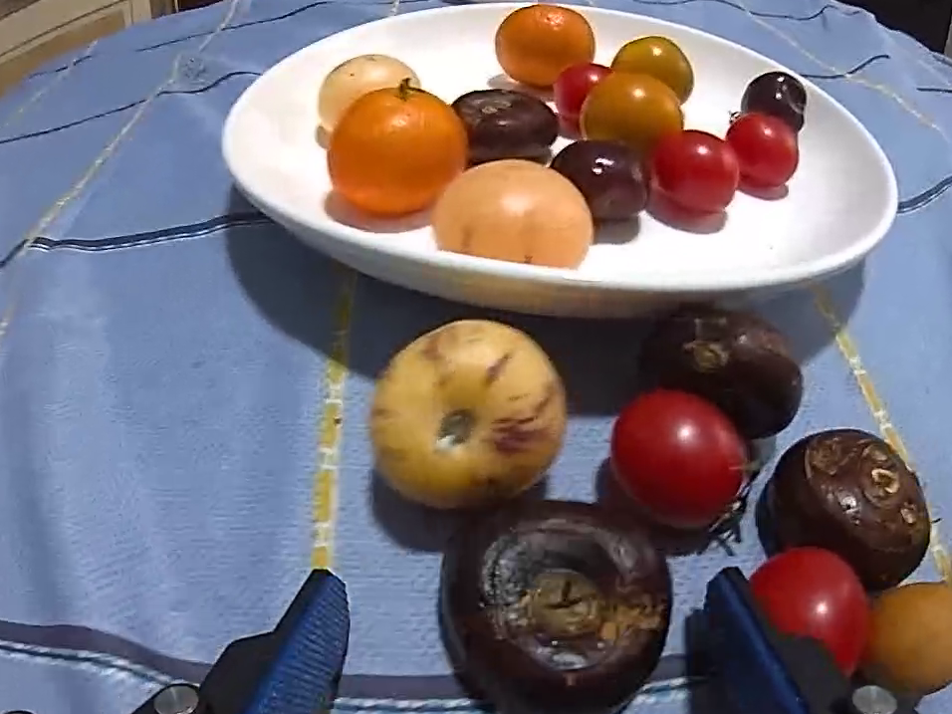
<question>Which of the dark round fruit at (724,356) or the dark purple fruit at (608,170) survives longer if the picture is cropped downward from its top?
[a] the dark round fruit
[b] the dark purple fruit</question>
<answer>a</answer>
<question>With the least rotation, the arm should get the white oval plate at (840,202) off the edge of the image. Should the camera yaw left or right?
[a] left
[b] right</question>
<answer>a</answer>
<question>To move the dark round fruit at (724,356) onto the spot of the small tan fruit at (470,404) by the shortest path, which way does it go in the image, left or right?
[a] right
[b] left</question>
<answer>b</answer>
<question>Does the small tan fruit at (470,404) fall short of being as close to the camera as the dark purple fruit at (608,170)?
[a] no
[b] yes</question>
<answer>a</answer>
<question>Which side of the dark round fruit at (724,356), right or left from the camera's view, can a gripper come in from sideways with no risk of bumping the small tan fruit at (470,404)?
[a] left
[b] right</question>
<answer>b</answer>
